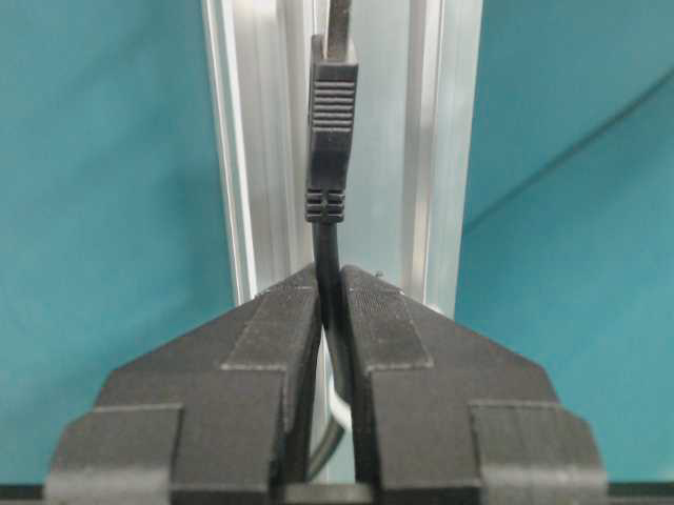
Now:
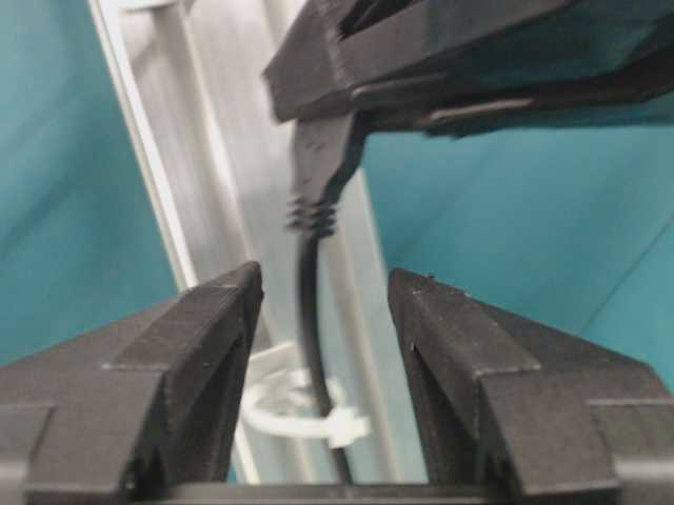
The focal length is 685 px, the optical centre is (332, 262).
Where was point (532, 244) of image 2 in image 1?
out of view
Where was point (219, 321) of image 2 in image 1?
on the gripper
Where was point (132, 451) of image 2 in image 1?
on the gripper
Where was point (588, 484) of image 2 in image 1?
on the gripper
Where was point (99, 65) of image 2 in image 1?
out of view
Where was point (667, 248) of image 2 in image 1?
out of view
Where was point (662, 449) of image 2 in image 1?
on the gripper
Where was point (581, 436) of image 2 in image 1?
on the gripper
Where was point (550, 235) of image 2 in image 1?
out of view
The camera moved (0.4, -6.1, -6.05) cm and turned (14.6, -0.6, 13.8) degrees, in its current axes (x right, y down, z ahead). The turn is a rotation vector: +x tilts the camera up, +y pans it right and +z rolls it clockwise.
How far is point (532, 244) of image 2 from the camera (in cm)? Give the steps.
In image 1: out of view, so can't triangulate
Depth ≈ 27.2 cm
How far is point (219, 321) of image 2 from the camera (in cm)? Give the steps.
In image 1: it moves with the camera, so can't triangulate
Depth ≈ 11.7 cm
